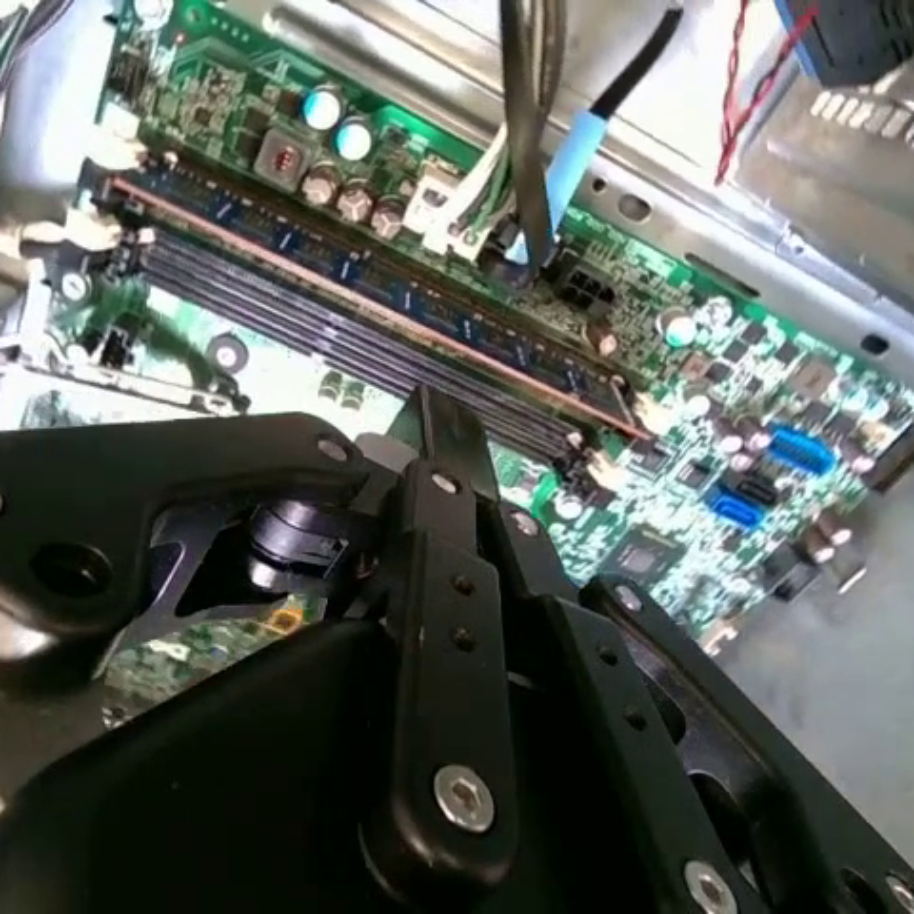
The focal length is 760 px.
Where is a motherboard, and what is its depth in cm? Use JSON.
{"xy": [695, 448], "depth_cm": 22.7}
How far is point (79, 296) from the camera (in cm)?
20.5
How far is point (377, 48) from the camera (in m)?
0.182
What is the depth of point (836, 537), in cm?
22.9
